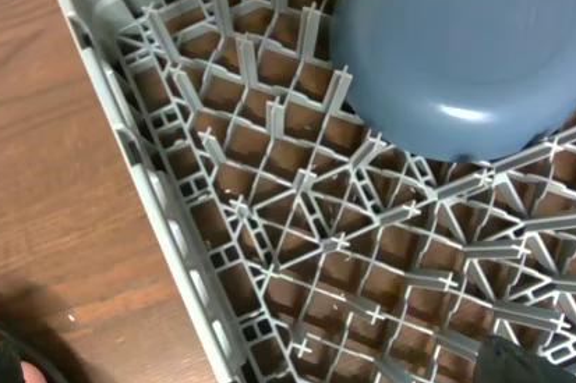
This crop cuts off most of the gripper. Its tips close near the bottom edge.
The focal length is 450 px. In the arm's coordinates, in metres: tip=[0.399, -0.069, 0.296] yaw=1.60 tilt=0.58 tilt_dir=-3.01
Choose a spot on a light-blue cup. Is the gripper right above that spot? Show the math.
Light-blue cup: pixel (469, 41)
Spot straight below the gripper: (268, 301)
Offset right in the image ≈ 0.138 m
Offset up in the image ≈ 0.182 m
Image right, in the arm's axes = (cos(yaw), sin(yaw)) = (cos(1.60), sin(1.60)) = (-0.029, 1.000)
Image up, in the arm's axes = (-sin(yaw), cos(yaw)) = (-1.000, -0.029)
Move = offset right × image right + offset up × image up = 0.138 × (-0.029, 1.000) + 0.182 × (-1.000, -0.029) = (-0.186, 0.133) m
Goal = tip + move = (0.399, -0.069) + (-0.186, 0.133) = (0.213, 0.064) m
Length of the move = √((-0.186)² + 0.133²) = 0.229 m
Lined up (within 0.02 m)? 0.229 ≥ 0.02, so no
